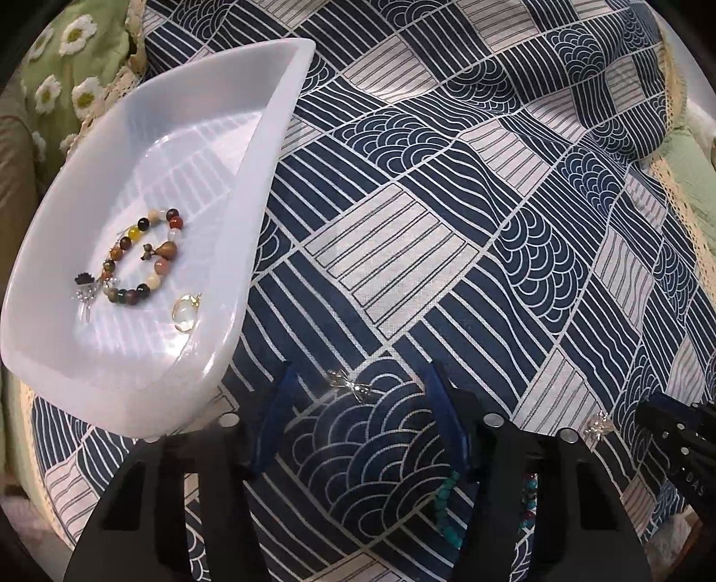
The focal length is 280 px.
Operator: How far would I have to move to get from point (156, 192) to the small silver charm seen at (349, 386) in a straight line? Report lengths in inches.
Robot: ~8.3 inches
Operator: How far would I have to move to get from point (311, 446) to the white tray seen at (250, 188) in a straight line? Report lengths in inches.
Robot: ~4.3 inches
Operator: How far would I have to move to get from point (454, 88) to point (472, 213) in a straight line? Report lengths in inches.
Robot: ~7.0 inches
